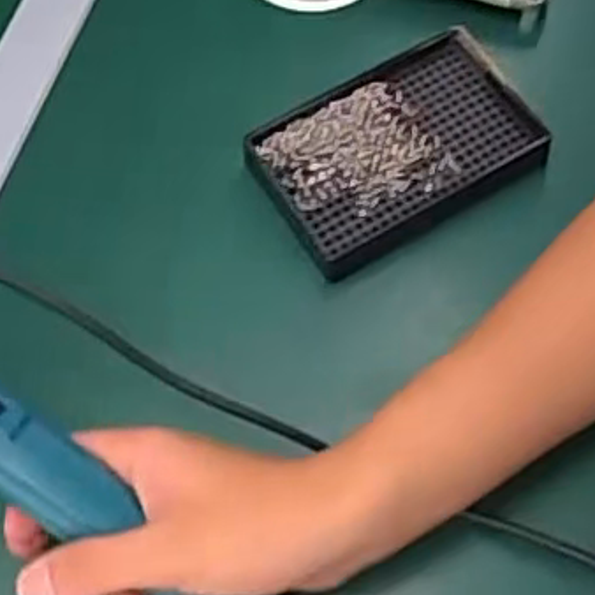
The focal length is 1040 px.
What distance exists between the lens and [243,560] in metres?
0.399

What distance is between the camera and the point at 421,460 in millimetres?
413

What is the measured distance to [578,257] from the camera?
0.432 m

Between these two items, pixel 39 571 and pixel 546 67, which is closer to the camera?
pixel 39 571

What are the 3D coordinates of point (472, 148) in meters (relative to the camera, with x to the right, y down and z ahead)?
(0.092, -0.078, 0.540)

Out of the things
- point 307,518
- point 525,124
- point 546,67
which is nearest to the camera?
point 307,518

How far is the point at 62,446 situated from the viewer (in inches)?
16.58

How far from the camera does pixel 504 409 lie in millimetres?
423

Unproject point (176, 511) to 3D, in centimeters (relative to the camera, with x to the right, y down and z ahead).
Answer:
(-4.5, 8.1, 40.0)

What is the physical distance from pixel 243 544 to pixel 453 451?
3.54 inches

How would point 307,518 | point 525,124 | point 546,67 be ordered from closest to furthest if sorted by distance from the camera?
1. point 307,518
2. point 525,124
3. point 546,67

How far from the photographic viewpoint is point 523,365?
0.426m

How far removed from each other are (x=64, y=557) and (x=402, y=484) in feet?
0.434

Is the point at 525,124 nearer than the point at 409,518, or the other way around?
the point at 409,518

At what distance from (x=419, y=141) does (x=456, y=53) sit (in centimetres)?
5.9

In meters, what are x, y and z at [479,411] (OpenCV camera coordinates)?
(0.073, 0.046, 0.420)

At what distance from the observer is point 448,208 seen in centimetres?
53.1

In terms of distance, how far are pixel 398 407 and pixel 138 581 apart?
0.393ft

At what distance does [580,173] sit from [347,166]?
1.082 ft

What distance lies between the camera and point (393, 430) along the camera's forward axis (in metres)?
0.415

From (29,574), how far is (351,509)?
0.413 feet

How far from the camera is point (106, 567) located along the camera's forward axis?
1.312ft
